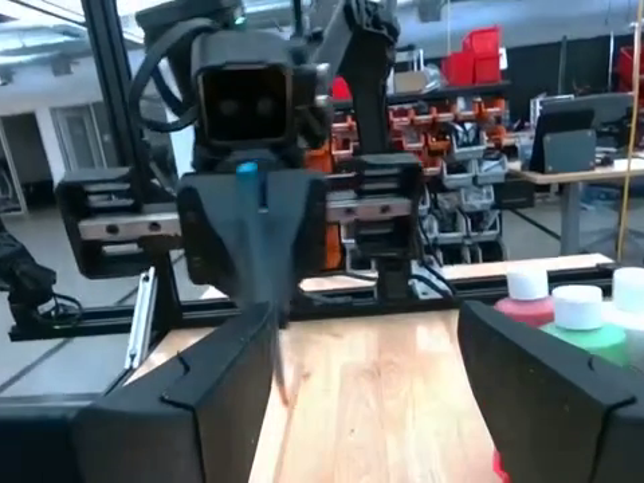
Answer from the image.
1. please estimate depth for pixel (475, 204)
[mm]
2141 millimeters
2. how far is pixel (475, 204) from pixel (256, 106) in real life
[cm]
208.0 centimeters
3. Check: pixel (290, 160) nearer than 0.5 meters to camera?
Yes
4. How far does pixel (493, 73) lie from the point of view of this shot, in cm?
200.8 centimeters
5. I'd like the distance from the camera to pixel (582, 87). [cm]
433.5 centimeters
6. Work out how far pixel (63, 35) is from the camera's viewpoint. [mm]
4502 millimeters
